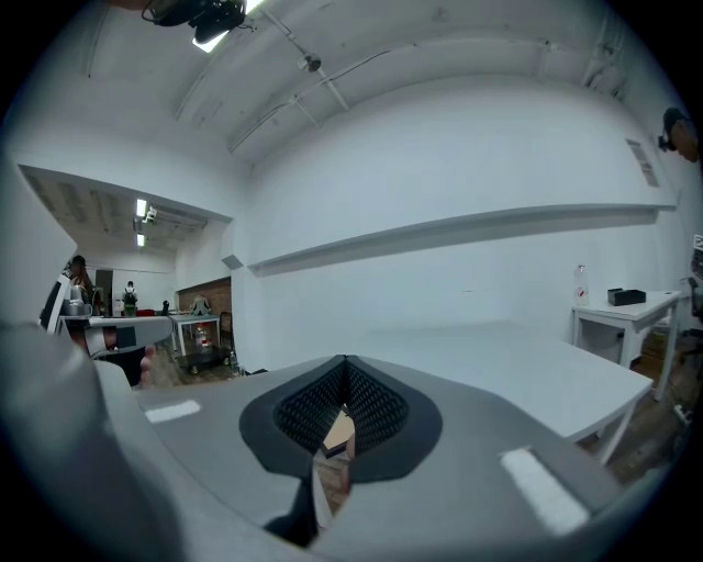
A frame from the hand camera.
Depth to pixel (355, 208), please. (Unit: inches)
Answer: 47.5 inches
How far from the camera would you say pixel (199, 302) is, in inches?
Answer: 101.5 inches
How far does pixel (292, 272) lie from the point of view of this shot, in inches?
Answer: 65.6 inches
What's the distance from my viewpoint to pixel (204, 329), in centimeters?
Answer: 206.1 centimeters
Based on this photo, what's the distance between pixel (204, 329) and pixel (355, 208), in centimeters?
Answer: 283.9 centimeters
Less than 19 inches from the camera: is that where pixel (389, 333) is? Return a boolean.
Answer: false
